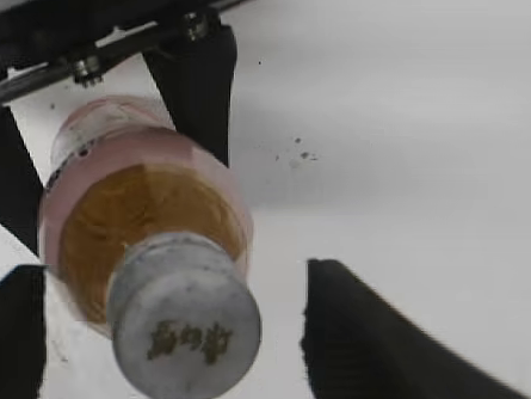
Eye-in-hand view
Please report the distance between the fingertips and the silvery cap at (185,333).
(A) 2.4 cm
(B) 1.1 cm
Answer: B
